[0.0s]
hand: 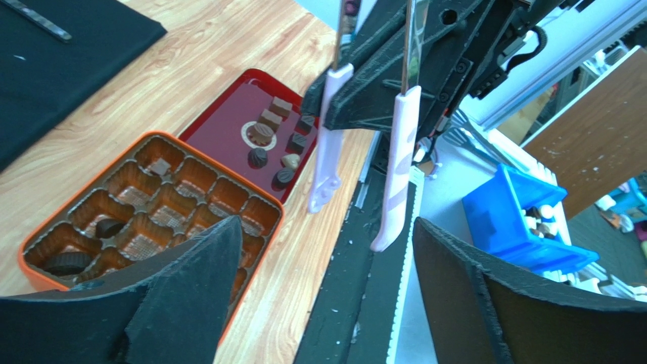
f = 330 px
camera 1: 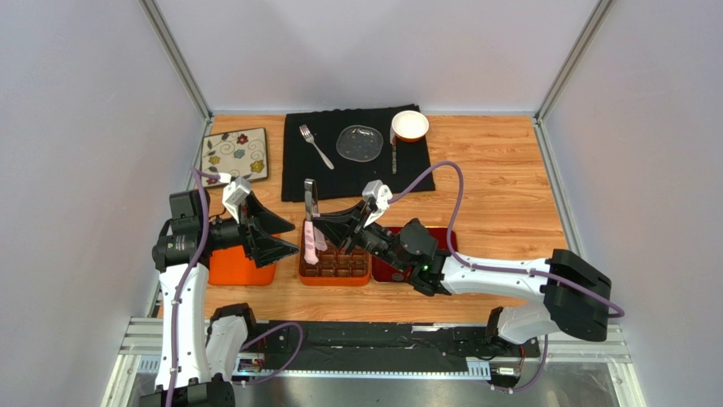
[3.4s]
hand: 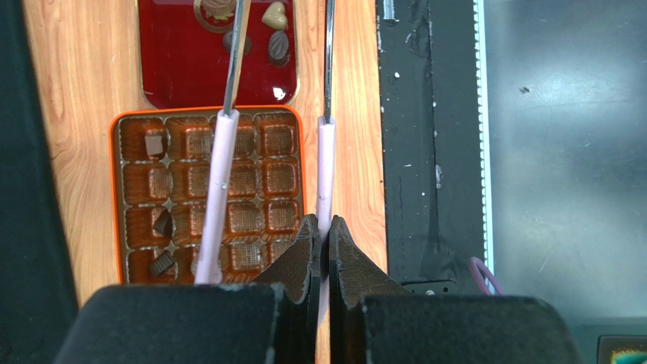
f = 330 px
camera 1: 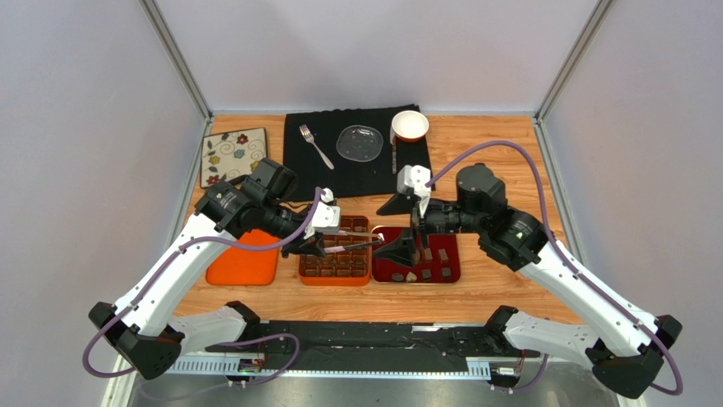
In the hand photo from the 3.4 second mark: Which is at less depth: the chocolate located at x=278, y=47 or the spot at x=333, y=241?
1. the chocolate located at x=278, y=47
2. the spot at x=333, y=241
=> 2.
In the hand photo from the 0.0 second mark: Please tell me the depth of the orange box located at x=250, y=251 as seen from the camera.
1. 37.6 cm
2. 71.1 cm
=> 1.
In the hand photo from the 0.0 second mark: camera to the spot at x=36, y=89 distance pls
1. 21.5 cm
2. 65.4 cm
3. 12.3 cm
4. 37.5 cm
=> 4.
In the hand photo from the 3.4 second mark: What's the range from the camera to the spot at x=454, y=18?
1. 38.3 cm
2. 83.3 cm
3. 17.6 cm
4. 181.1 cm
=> 1.
